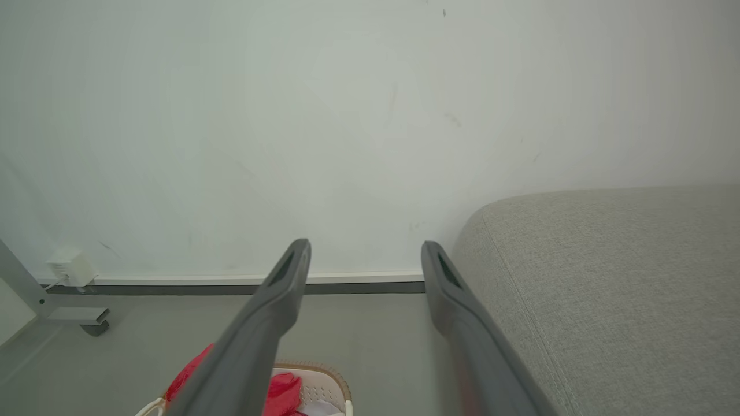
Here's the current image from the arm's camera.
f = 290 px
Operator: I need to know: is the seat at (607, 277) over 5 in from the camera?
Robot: yes
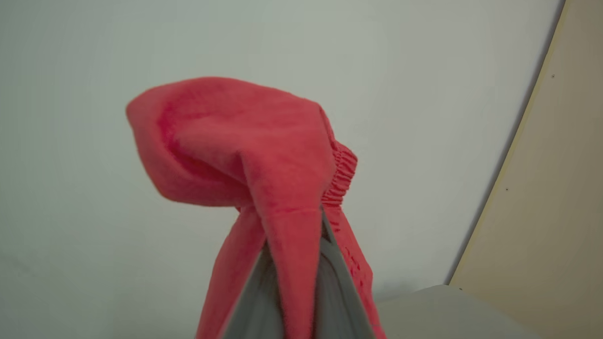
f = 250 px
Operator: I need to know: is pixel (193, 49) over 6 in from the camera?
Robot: yes
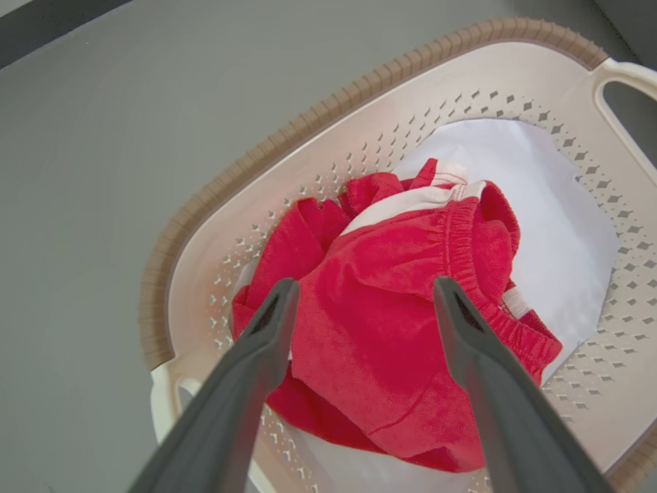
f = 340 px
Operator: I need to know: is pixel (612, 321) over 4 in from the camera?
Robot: yes
